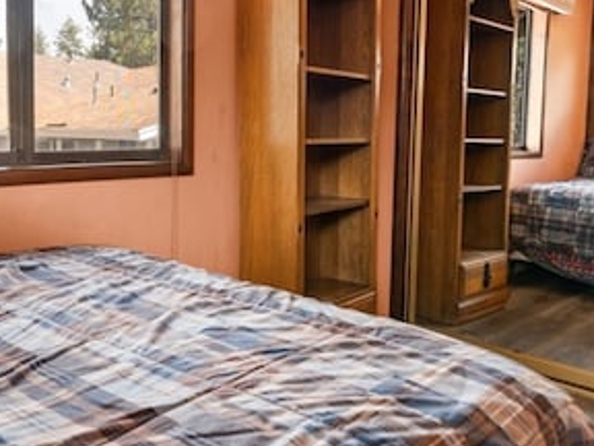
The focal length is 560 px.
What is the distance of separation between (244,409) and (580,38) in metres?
2.36

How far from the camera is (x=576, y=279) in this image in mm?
2729

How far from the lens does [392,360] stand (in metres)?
0.92

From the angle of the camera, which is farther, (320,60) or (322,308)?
(320,60)

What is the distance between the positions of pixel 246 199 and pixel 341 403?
1.61m

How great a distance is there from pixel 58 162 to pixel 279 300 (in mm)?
1012

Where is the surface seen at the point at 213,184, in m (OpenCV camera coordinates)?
(-0.35, -0.16, 2.26)

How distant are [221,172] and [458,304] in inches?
55.3

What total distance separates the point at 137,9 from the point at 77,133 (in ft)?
1.79

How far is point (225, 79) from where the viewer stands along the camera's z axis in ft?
7.31

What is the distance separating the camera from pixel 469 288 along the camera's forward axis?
9.82 ft

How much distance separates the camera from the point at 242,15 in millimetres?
2205

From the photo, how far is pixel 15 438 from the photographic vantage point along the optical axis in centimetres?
61

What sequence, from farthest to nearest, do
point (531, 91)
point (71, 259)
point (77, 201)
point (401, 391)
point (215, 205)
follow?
point (531, 91), point (215, 205), point (77, 201), point (71, 259), point (401, 391)

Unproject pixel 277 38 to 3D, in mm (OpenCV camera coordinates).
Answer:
(-84, -716, 2118)

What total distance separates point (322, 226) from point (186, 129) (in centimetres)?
98

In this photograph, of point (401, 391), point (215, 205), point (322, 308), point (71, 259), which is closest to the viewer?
point (401, 391)

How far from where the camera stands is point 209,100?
2177 millimetres

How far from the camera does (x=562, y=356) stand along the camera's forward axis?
108 inches

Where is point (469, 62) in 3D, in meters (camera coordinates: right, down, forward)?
(0.79, -0.79, 2.87)

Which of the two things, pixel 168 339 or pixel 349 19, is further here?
pixel 349 19

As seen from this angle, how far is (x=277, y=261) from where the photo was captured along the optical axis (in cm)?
225

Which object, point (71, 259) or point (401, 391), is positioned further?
point (71, 259)
